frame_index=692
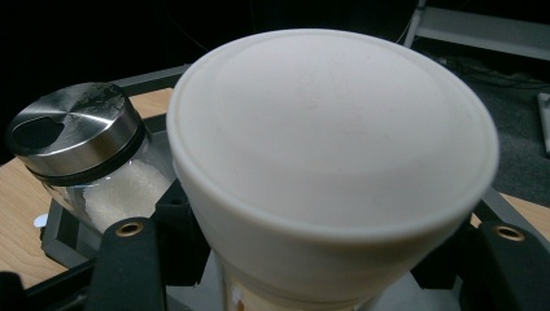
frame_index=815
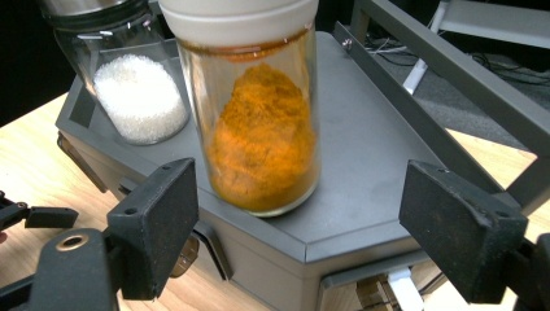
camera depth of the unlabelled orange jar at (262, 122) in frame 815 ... 4.6 inches
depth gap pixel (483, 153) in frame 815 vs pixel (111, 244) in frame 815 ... 10.2 inches
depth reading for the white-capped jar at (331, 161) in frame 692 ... 2.0 inches
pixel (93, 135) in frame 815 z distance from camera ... 7.3 inches
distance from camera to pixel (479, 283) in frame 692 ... 2.5 inches
